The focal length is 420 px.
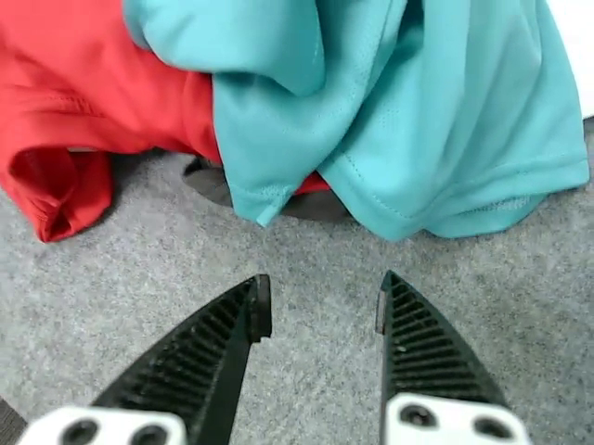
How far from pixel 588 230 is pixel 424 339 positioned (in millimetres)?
173

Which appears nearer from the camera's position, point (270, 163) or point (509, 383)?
point (270, 163)

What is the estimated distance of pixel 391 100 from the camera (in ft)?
0.505

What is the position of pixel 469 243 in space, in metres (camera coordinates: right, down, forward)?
(0.098, 0.014, 0.226)

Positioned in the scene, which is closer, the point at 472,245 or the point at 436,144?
the point at 436,144

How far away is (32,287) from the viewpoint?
0.864 feet

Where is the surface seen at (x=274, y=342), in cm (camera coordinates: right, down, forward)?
(-0.6, 6.9, 23.5)

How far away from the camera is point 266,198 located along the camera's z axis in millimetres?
180

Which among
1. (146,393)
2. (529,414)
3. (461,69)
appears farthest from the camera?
(529,414)

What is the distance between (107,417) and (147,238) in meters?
0.190

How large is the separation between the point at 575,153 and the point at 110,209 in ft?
0.818

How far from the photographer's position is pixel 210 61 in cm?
12.9

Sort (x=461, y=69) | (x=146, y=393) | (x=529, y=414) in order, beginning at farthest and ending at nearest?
(x=529, y=414), (x=461, y=69), (x=146, y=393)

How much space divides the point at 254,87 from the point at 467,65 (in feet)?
0.241

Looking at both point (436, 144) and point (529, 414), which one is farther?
point (529, 414)

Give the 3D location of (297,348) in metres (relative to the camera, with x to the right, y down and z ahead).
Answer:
(0.007, 0.072, 0.233)

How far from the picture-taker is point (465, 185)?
0.606 ft

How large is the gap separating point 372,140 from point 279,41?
54 mm

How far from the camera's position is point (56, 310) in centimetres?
25.9

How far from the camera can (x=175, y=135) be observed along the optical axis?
18.7 centimetres

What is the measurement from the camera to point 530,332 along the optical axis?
0.716 feet

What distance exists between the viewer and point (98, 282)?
25.6 cm

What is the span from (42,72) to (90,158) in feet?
0.187
